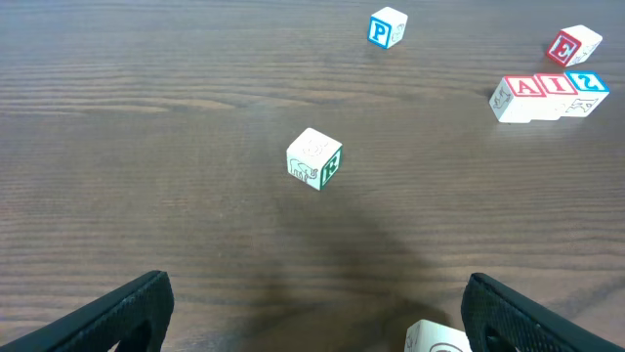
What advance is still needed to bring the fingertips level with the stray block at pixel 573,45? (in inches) 11.5
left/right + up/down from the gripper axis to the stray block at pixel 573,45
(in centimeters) right 27.5 / up 5.0
